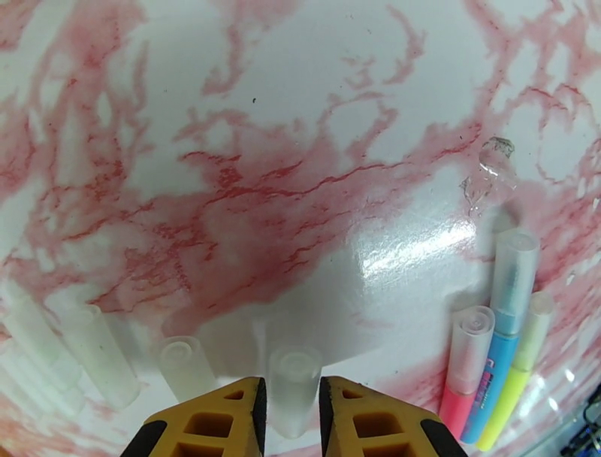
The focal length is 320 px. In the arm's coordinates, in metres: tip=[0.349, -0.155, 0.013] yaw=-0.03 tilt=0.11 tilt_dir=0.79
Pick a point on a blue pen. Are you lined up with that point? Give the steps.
Blue pen: pixel (518, 246)
Spot straight below the gripper: (301, 388)
Offset right in the picture ≈ 0.068 m
Offset up in the picture ≈ 0.045 m
Picture right, in the arm's axes = (cos(yaw), sin(yaw)) = (cos(-0.03), sin(-0.03)) = (1.000, -0.030)
Picture up, in the arm's axes = (-sin(yaw), cos(yaw)) = (0.030, 1.000)
Move = offset right × picture right + offset up × picture up = 0.068 × (1.000, -0.030) + 0.045 × (0.030, 1.000) = (0.069, 0.043) m
New position = tip + move = (0.349, -0.155) + (0.069, 0.043) = (0.418, -0.112) m
Distance to move = √(0.069² + 0.043²) = 0.081 m
Lined up (within 0.02 m)? 0.081 ≥ 0.02, so no
